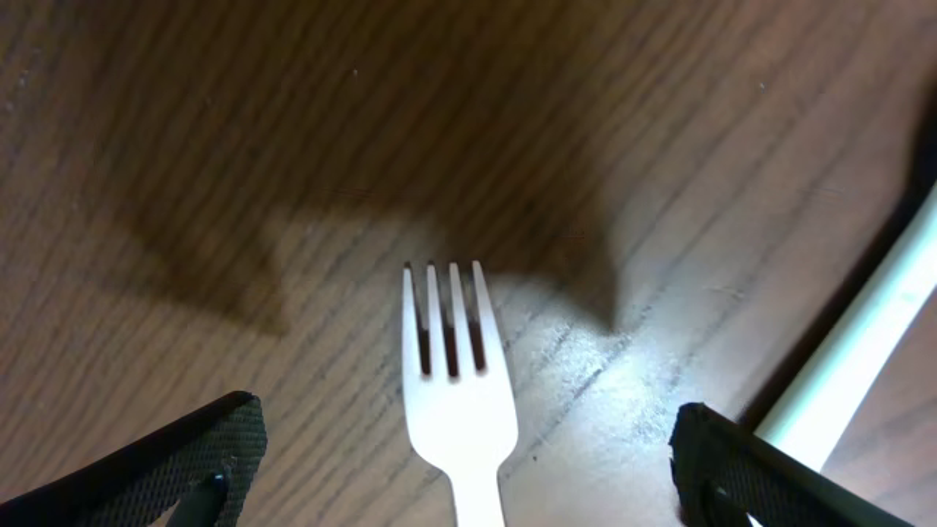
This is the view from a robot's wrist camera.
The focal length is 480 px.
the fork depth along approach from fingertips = 2.1 centimeters.
